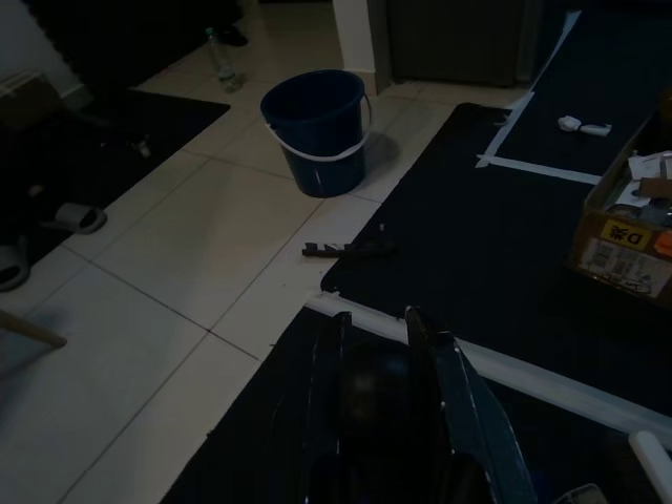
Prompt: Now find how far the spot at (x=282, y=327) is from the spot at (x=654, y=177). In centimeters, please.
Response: 76.4

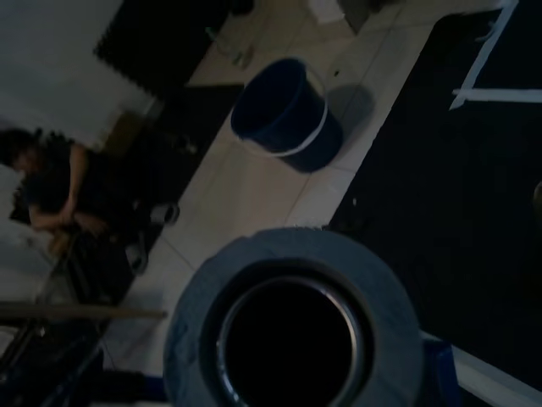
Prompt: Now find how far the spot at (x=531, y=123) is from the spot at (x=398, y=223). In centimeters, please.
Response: 31.6

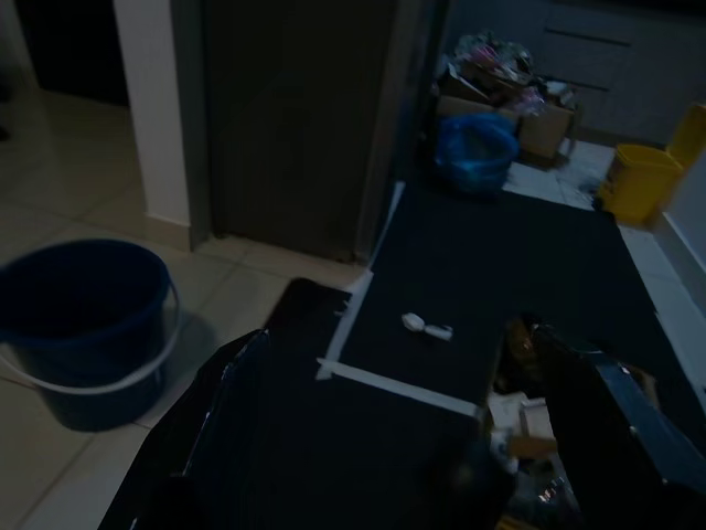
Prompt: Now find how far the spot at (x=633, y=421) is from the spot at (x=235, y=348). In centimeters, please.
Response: 7.6

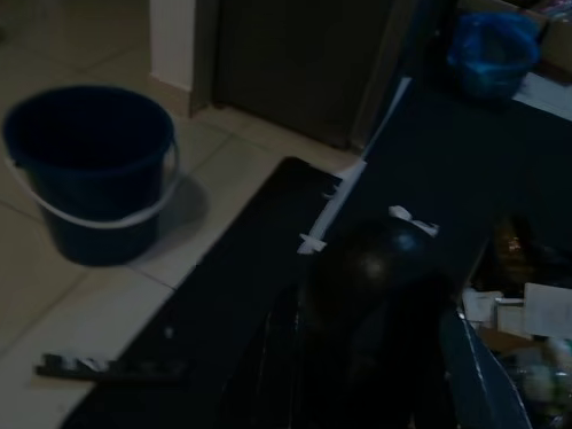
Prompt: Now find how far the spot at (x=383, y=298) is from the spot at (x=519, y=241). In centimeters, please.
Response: 80.9

